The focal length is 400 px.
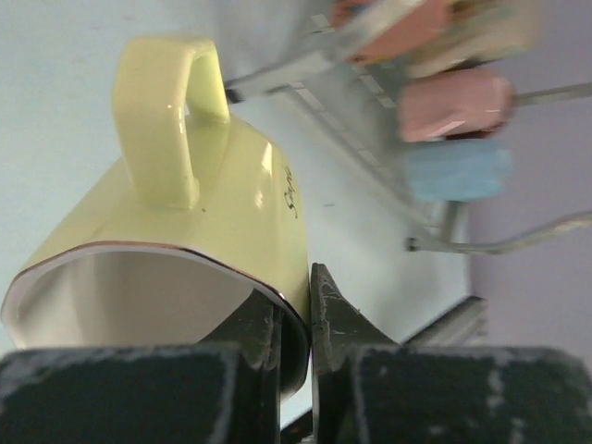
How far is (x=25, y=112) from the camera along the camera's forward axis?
29.3 centimetres

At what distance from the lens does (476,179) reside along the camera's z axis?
0.476 metres

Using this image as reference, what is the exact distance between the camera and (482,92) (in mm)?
448

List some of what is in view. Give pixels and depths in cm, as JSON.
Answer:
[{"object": "yellow cup", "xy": [190, 213], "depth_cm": 10.0}]

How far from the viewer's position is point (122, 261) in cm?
13.8

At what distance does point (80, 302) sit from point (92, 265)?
12 millimetres

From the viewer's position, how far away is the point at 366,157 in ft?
1.731

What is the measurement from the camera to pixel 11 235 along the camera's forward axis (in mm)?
292

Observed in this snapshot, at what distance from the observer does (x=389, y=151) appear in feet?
1.838

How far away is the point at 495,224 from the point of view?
2.547ft

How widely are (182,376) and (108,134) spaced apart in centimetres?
34.0

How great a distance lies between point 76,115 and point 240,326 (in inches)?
11.64

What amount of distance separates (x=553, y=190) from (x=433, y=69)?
38.1 centimetres

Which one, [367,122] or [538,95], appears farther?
[538,95]

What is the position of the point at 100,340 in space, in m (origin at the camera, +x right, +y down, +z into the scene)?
(-0.065, 0.039, 0.133)

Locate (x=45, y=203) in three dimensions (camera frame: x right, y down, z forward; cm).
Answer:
(-18.9, -1.4, 30.4)

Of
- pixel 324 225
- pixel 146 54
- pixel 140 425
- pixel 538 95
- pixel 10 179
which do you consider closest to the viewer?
pixel 140 425

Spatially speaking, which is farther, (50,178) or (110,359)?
(50,178)
